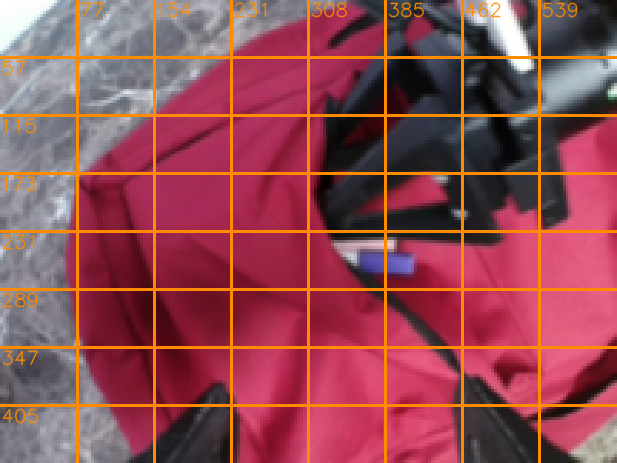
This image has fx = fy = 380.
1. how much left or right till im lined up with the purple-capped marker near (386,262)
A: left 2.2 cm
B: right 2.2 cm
B
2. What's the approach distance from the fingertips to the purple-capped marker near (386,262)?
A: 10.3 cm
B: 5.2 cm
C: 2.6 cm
A
